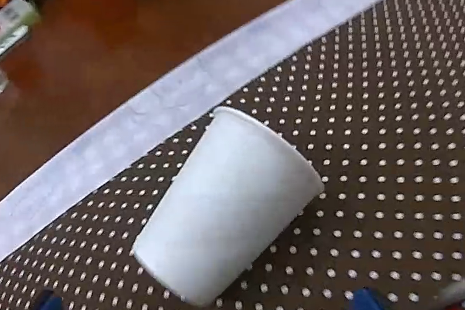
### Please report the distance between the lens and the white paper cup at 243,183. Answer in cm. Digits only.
16.4

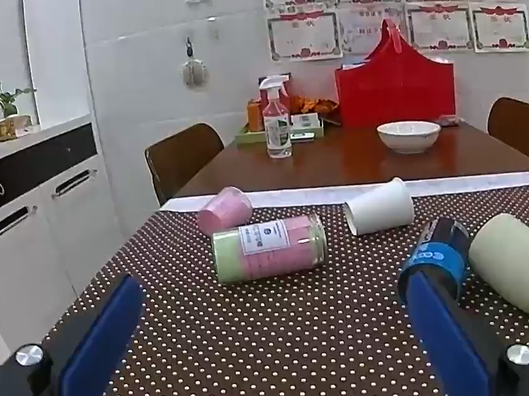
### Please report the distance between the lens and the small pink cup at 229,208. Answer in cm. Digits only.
59.1

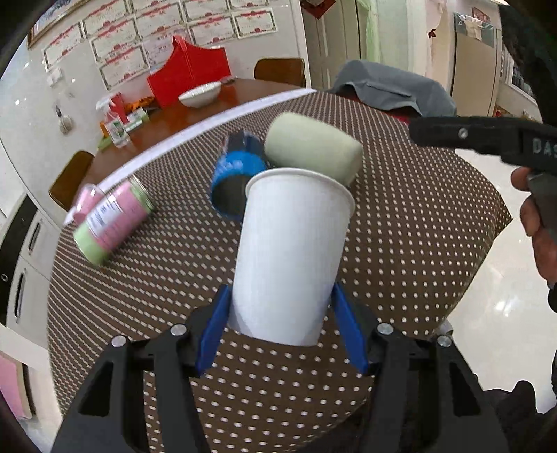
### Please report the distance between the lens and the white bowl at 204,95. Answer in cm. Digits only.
58.8

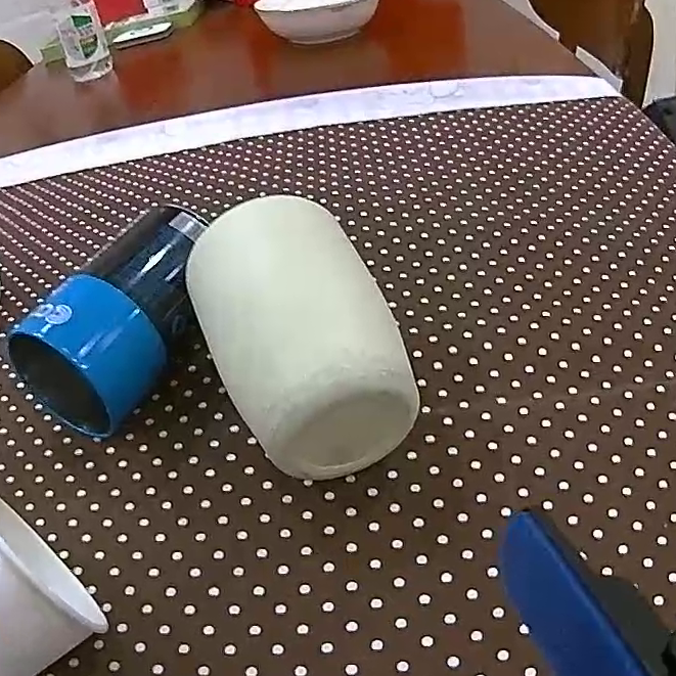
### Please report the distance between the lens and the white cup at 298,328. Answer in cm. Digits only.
22.6

